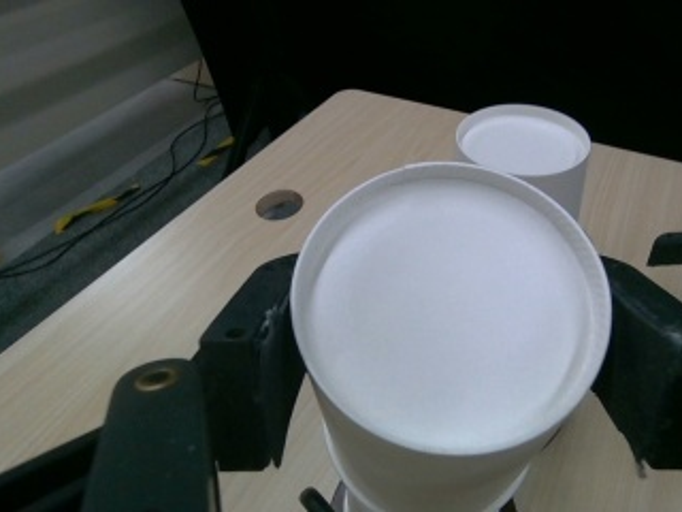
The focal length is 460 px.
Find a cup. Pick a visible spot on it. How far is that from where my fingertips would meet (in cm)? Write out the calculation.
Where the fingertips would meet: pixel (436, 287), depth ≈ 11.4 cm
Cup: pixel (523, 141), depth ≈ 18.5 cm
Forward = object depth - fingertip depth = 18.5 - 11.4 = 7.1 cm
Right of the fingertips ≈ 4.1 cm
Down from the fingertips ≈ -5.3 cm
Total distance = √(forward² + right² + down²) = √(7.1² + 4.1² + (-5.3)²) = 9.8 cm
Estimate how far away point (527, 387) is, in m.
0.07
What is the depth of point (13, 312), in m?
1.24
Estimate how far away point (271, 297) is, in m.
0.08
